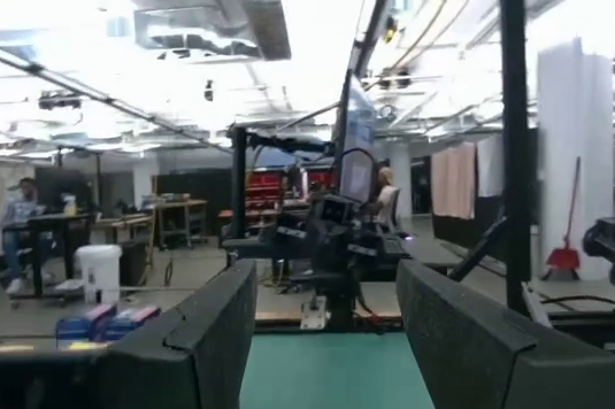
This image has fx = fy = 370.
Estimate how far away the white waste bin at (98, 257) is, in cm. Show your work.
Actual size: about 50.3 cm
Edge pixels: (98, 245), (98, 291)
Size in the image = 291 - 245 = 46 px
Depth = focal length * actual size / size in the image = 370 * 50.3 / 46 = 404.6 cm
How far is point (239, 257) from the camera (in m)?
1.303
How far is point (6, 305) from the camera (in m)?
4.008
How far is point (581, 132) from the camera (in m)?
3.697
